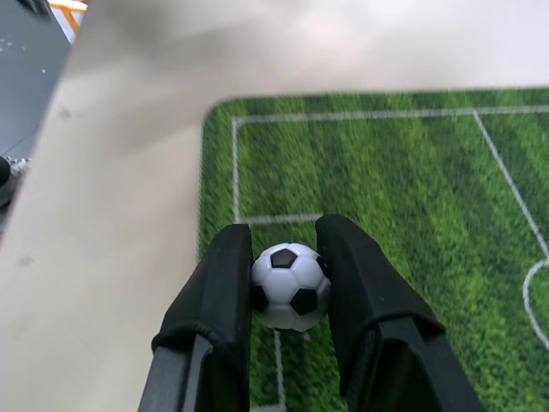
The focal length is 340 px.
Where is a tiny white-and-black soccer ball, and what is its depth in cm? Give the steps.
Location: (291, 287)
Opposite edges: (291, 243), (291, 329)
Span in pixels = 329 - 243 = 86 px
Physical span: about 2.1 cm
Distance = focal length * physical span / span in pixels = 340 * 2.1 / 86 = 8.3 cm
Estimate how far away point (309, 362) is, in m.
0.10
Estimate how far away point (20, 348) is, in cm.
10.2
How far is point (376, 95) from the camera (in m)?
0.17
